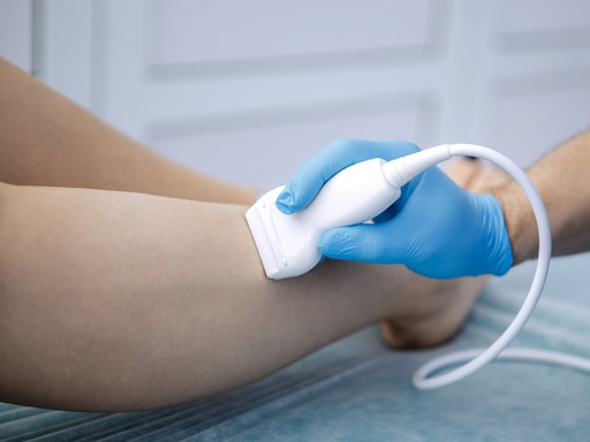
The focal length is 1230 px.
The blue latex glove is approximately 8.2 centimeters in width.
